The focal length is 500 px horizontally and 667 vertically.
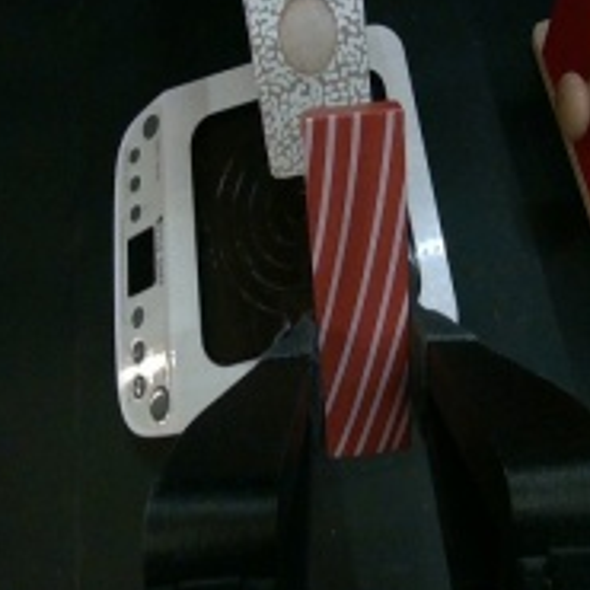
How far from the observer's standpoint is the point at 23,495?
0.297 meters

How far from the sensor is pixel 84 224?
0.338m

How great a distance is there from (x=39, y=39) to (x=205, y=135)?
0.180 m

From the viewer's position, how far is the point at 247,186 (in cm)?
29.2

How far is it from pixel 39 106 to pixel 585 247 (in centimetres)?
37.0

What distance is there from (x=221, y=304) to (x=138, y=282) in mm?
52

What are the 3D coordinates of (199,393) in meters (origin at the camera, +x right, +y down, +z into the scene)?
(-0.048, 0.037, 0.261)

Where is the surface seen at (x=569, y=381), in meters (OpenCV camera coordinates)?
(0.138, 0.033, 0.241)

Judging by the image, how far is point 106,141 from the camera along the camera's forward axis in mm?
353

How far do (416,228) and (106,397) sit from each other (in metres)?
0.191

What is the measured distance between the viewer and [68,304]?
1.065 ft

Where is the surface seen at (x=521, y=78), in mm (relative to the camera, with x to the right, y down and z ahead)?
(137, -99, 288)

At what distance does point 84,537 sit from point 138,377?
0.232 feet

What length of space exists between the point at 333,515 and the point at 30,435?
0.181 m

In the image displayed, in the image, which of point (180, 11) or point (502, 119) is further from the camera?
point (180, 11)

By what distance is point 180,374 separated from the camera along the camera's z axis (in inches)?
10.44

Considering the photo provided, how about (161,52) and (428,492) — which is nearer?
(428,492)

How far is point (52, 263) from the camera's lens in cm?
33.6

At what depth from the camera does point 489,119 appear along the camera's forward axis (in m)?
0.286

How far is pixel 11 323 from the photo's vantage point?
0.330 meters

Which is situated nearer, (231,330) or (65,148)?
(231,330)
